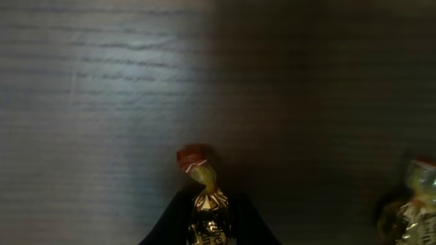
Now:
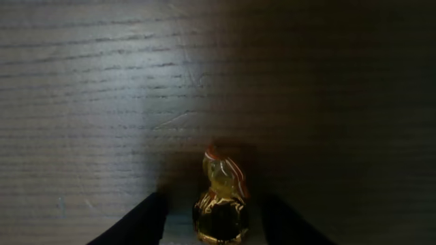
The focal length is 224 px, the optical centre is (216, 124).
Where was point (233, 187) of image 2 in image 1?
moved
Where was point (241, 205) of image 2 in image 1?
on the gripper
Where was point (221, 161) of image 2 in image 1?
moved
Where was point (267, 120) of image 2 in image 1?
out of view
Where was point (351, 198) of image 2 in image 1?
out of view
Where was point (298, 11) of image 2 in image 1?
out of view
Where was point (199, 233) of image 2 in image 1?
on the gripper
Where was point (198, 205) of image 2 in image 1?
on the gripper
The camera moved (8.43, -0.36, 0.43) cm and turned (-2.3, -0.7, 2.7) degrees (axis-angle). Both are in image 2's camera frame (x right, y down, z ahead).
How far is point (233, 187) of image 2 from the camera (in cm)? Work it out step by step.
In image 1: it moved, so can't triangulate
Depth ≈ 8.0 cm
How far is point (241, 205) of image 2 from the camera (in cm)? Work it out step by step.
In image 1: it moves with the camera, so can't triangulate
Depth ≈ 8.1 cm
